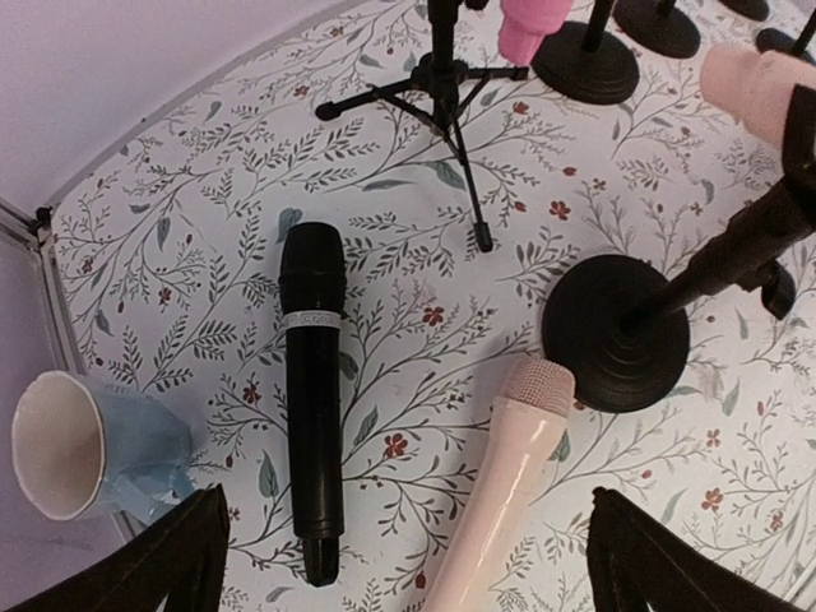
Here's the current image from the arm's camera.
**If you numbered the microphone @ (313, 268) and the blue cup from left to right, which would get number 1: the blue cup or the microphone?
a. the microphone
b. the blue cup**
b

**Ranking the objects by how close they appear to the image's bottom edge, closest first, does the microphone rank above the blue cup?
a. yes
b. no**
b

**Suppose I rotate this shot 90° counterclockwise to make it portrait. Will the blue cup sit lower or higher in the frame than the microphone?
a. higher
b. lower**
b

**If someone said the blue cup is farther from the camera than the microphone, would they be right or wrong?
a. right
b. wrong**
b

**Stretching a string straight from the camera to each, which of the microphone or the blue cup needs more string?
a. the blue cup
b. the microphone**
b

